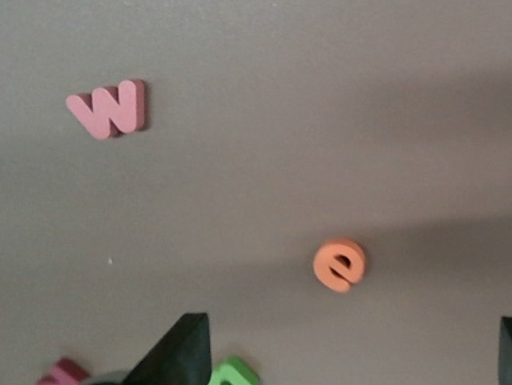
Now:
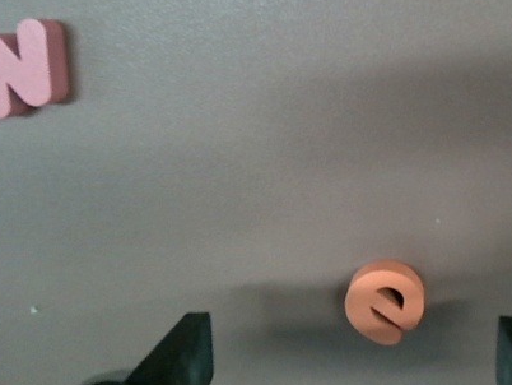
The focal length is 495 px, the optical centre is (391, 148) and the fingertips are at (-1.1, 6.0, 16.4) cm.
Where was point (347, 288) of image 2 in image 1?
[314, 255]
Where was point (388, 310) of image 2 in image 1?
[341, 269]
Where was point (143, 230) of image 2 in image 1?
[185, 213]
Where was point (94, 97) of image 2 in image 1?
[161, 126]
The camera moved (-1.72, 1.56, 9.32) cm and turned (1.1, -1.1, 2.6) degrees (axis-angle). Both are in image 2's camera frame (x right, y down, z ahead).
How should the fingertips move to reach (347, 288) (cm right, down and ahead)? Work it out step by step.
In image 1: (314, 255)
Lens distortion: small
Without the rotation = (314, 255) rotated by (-1.1, 1.1, -2.6) degrees = (329, 268)
Parallax in y = 268 − 288 = -20 px
Pixels from centre = 268 − 148 = 120 px
Depth = (focal length × move down − pixels from centre × move ahead) ÷ parallax = (495 × 1.56 − 120 × 9.32) ÷ (-20) = (772.2 − 1118.4) ÷ (-20) = -346.2 ÷ (-20) = 17.3 cm
Right of the camera = (x − centre x) × depth ÷ focal length = (347 − 391) × 17.3 ÷ 495 = -1.5 cm
Down from the camera = (y − centre y) × depth ÷ focal length = (288 − 148) × 17.3 ÷ 495 = 4.9 cm
Offset = (right, down, depth) − fingertips = (-1.5, 4.9, 17.3) − (-1.1, 6.0, 16.4) = (-0.4, -1.1, 0.9) cm
Would closing now pinch that exact spot? maybe
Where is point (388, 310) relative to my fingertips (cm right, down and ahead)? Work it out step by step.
In image 1: (341, 269)
Lens distortion: small
Without the rotation = (341, 269) rotated by (-1.1, 1.1, -2.6) degrees = (356, 281)
Parallax in x = 356 − 388 = -32 px
Pixels from centre = 356 − 391 = -35 px
Depth = (focal length × move right − pixels from centre × move ahead) ÷ parallax = (495 × (-1.72) − (-35) × 9.32) ÷ (-32) = (-851.4 − (-326.2)) ÷ (-32) = -525.2 ÷ (-32) = 16.4 cm
Right of the camera = (x − centre x) × depth ÷ focal length = (388 − 391) × 16.4 ÷ 495 = -0.1 cm
Down from the camera = (y − centre y) × depth ÷ focal length = (310 − 148) × 16.4 ÷ 495 = 5.4 cm
Offset = (right, down, depth) − fingertips = (-0.1, 5.4, 16.4) − (-1.1, 6.0, 16.4) = (1.0, -0.6, 0.0) cm
Would closing now pinch that exact spot? yes
